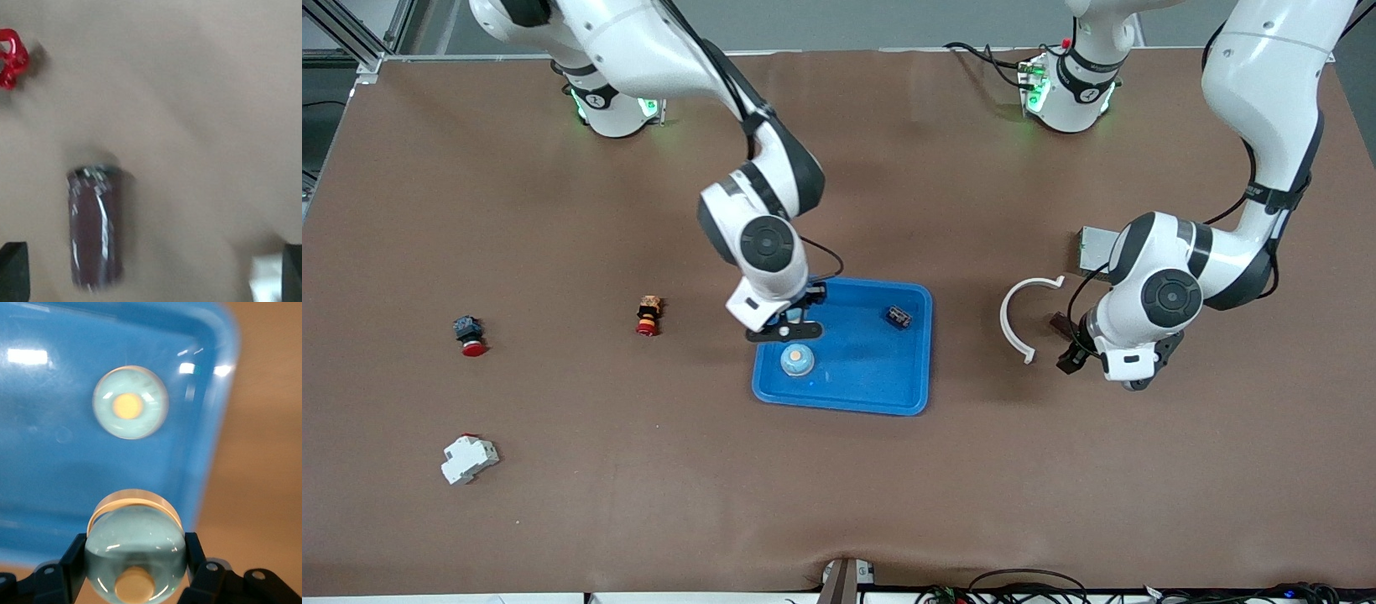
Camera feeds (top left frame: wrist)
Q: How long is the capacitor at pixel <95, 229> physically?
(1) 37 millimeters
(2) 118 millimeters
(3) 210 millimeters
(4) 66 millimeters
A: 4
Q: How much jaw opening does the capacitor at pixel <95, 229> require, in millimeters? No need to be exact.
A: 29 millimeters
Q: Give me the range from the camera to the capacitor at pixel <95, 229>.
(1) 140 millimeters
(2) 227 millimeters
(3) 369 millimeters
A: 2
